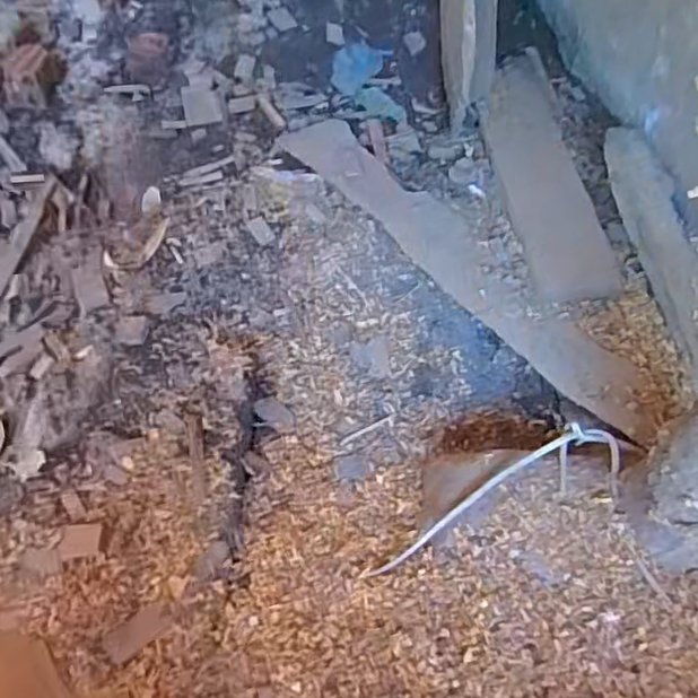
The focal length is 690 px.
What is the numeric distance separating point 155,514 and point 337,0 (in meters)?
1.145

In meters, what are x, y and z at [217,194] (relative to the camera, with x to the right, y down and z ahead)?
(-0.222, -0.260, 1.156)

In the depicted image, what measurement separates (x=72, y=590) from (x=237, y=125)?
812 mm

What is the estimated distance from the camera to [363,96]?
1.336m

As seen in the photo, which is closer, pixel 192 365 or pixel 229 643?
pixel 229 643

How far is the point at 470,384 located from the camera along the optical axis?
1036 millimetres

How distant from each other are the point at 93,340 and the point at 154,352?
0.101m

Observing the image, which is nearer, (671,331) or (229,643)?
(229,643)

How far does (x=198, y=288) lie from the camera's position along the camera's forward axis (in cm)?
108.5

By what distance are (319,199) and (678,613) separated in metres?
0.778

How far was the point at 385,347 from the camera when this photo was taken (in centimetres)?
102.8

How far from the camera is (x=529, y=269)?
1.051 metres

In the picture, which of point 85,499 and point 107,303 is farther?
point 107,303

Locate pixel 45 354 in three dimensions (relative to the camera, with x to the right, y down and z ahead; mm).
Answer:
(-457, 8, 1032)

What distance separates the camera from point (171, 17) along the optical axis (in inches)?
53.99

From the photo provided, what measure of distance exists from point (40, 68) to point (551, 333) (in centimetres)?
112.4

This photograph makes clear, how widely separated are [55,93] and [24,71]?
0.132 meters

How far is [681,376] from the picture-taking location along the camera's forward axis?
96.6 cm

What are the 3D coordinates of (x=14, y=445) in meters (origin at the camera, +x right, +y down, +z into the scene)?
(-0.465, 0.134, 0.952)

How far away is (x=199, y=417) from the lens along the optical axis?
94.0 centimetres

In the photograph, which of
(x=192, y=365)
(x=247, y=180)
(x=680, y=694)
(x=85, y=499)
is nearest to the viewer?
(x=680, y=694)

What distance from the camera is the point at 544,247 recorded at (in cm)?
107.9

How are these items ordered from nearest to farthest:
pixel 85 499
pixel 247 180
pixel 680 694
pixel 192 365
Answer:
pixel 680 694
pixel 85 499
pixel 192 365
pixel 247 180
